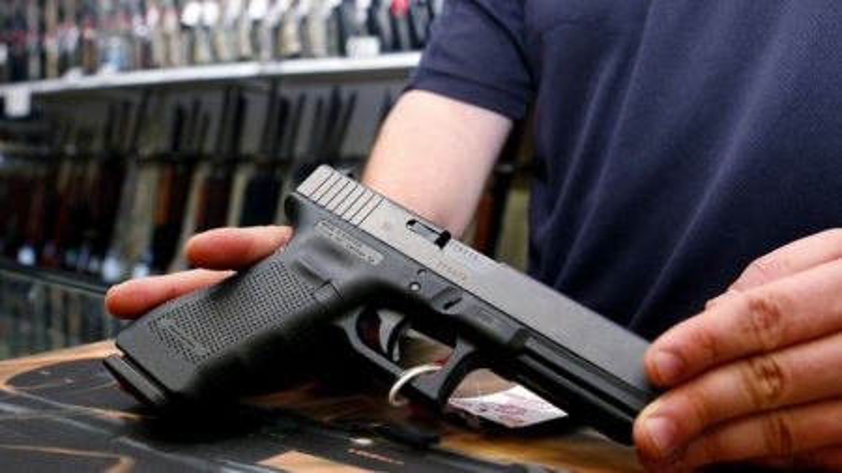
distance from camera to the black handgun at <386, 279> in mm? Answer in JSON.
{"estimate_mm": 617}
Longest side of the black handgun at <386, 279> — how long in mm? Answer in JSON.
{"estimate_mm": 226}
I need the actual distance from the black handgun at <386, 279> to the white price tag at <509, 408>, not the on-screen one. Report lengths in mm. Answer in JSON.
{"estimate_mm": 79}
